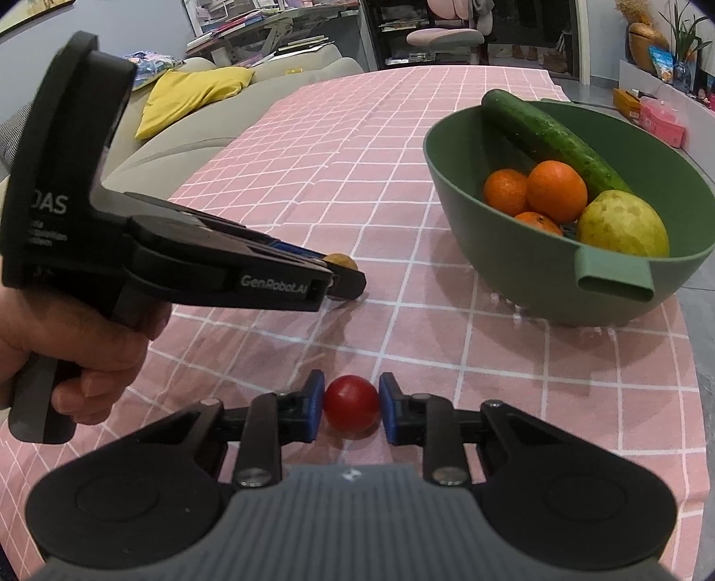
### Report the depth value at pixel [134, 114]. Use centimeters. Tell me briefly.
Looks like 96.9 centimeters.

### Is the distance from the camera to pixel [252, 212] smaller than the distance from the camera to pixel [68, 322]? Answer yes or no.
no

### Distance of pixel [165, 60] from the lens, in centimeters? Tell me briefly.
It's roughly 101.8 centimeters from the lens.

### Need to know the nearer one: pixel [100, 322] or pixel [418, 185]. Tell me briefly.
Pretty sure it's pixel [100, 322].

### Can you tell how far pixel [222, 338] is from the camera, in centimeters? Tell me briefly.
I'd say 22.6 centimeters.

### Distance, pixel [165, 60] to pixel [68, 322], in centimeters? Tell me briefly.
~159.5 centimeters

